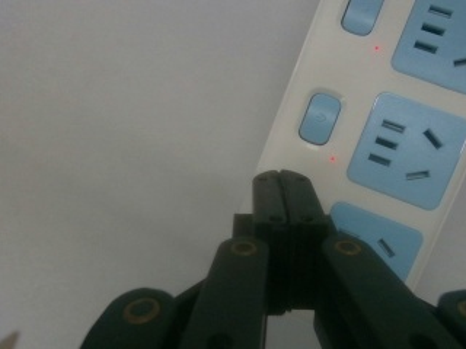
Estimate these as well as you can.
<question>For a grab at the centre of this view, which way would the grab be too far relative to the power strip, right or left?
A) left B) right</question>
<answer>A</answer>
<question>Shifting my gaze from the blue switch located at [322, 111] to the power strip in this shot, do my eyes move left or right?
A) left B) right</question>
<answer>B</answer>
<question>If this photo were cut into a left photo and a right photo, which one, left or right, would the blue switch mostly fit into?
A) left B) right</question>
<answer>B</answer>
